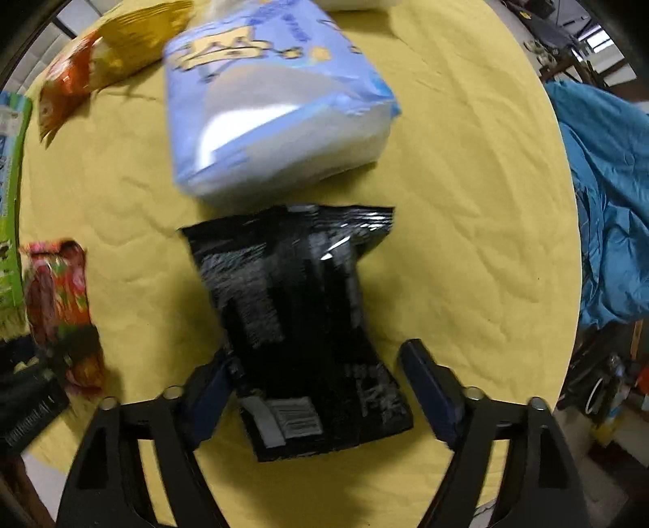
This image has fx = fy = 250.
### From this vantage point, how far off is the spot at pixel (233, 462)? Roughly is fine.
Roughly 4 inches.

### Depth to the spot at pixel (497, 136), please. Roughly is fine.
It's about 3 inches away.

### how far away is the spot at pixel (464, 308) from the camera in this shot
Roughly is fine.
It's about 3 inches away.

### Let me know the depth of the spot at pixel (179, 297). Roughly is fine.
About 3 inches.

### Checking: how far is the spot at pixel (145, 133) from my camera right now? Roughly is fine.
Looks like 3 inches.

